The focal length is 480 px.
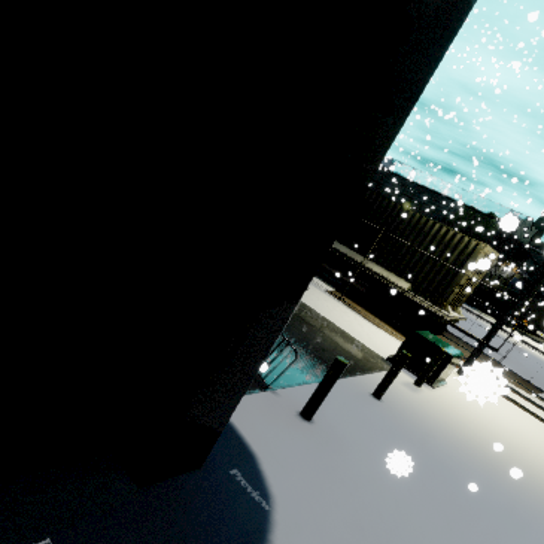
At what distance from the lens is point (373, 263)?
2008 cm

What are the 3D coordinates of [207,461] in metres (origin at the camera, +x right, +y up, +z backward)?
(-0.76, -2.24, -5.33)

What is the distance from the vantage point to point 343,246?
819 inches

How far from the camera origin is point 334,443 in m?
7.49

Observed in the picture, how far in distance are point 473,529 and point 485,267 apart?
3934 mm

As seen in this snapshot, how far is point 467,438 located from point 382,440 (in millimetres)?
3576

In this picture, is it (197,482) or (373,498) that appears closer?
(197,482)

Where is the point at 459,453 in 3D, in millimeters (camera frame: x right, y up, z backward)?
(3739, -3747, -9984)

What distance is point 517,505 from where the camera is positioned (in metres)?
8.99

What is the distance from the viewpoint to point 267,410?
7332 millimetres

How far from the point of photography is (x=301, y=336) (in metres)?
12.2

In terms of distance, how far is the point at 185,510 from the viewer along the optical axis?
440 cm

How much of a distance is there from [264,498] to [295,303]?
93.4 inches

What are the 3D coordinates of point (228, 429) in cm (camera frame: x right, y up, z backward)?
(-59, -215, -620)

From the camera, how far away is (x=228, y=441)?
5933 millimetres

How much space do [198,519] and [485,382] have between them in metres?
3.71

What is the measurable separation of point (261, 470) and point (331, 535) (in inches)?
42.4

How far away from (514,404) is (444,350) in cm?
628

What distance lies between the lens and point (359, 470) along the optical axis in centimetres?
709
